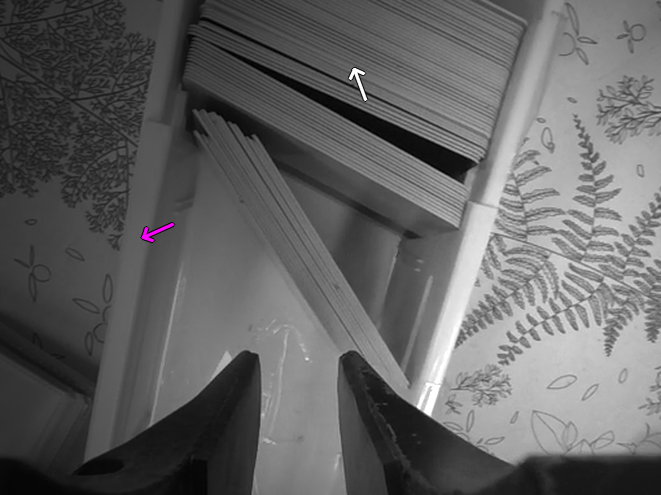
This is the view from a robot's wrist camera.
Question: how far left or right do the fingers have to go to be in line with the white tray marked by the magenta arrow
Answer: 0.041 m left

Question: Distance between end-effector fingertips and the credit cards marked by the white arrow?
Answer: roughly 0.079 m

